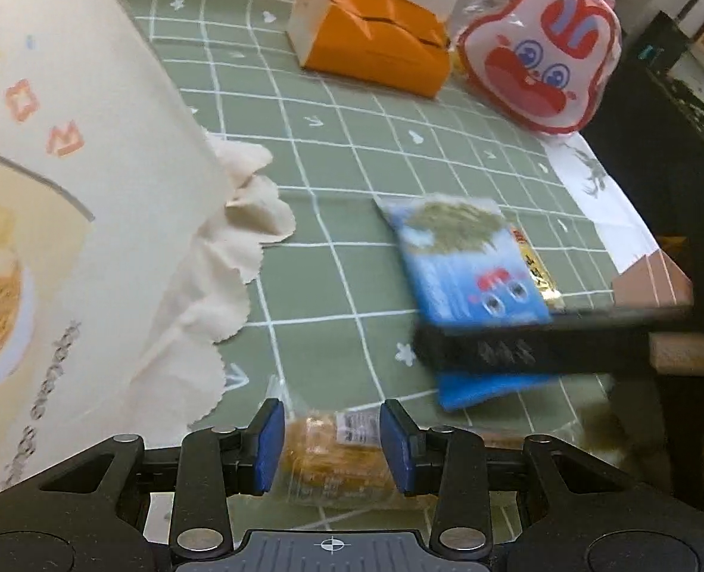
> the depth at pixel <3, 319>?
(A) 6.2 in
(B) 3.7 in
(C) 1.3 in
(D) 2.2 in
B
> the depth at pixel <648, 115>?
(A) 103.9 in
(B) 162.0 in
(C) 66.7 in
C
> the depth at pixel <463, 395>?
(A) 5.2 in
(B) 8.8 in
B
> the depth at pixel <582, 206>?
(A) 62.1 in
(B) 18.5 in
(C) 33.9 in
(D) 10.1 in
B
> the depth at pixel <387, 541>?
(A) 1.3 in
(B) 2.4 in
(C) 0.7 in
B
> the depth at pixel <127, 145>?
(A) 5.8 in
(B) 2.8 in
A
